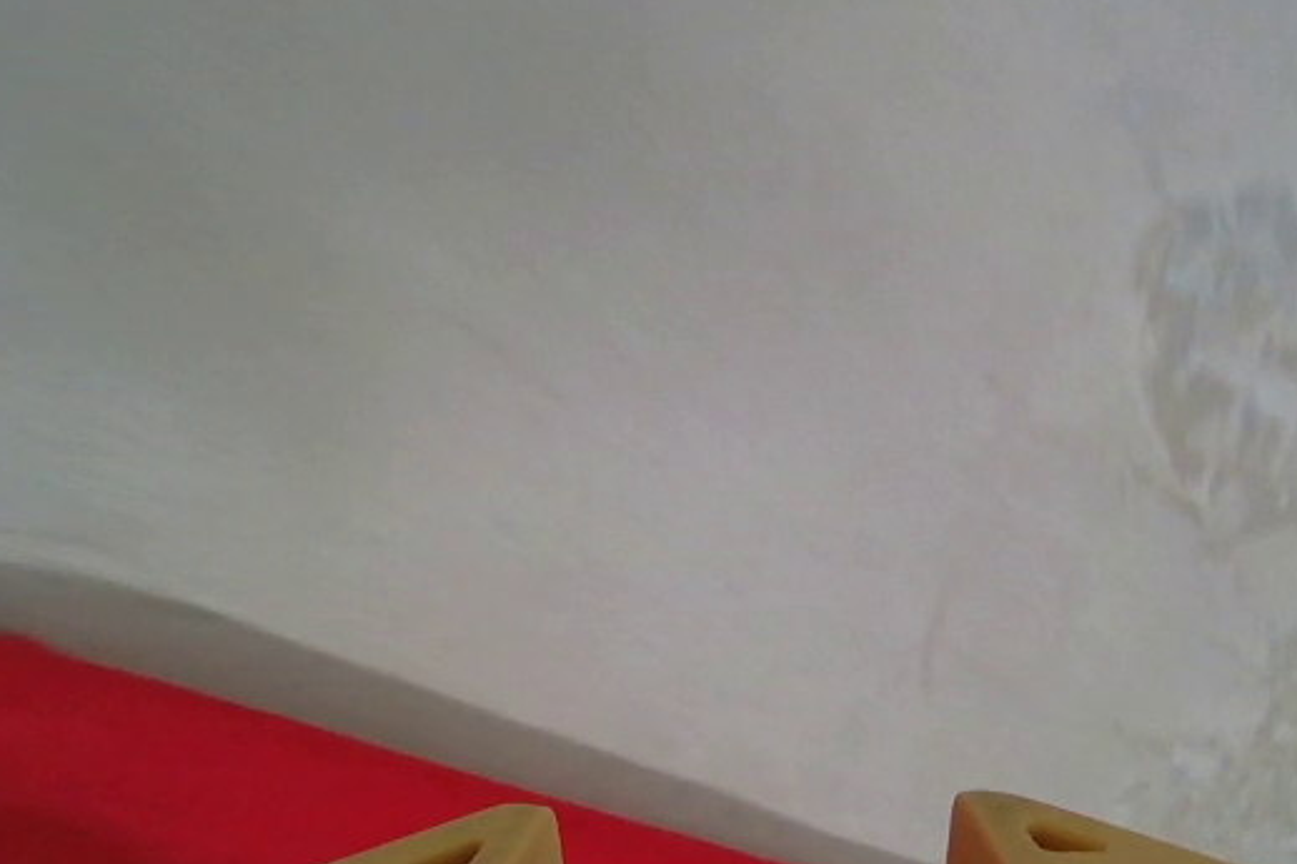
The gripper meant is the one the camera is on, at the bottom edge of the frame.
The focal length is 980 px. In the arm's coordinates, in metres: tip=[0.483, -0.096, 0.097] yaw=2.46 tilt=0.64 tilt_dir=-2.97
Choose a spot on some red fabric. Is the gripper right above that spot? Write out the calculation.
Red fabric: pixel (116, 802)
Going straight down, the gripper lands at: (544, 692)
Error right in the image ≈ -0.061 m
Error up in the image ≈ -0.009 m
Image right, in the arm's axes = (cos(yaw), sin(yaw)) = (cos(2.46), sin(2.46)) = (-0.777, 0.630)
Image up, in the arm's axes = (-sin(yaw), cos(yaw)) = (-0.630, -0.777)
Move = error right × image right + error up × image up = -0.061 × (-0.777, 0.630) + (-0.009) × (-0.630, -0.777) = (0.053, -0.031) m
New position = tip + move = (0.483, -0.096) + (0.053, -0.031) = (0.536, -0.127) m
Length of the move = √(0.053² + (-0.031)²) = 0.061 m
Lined up (within 0.02 m)? 0.061 ≥ 0.02, so no
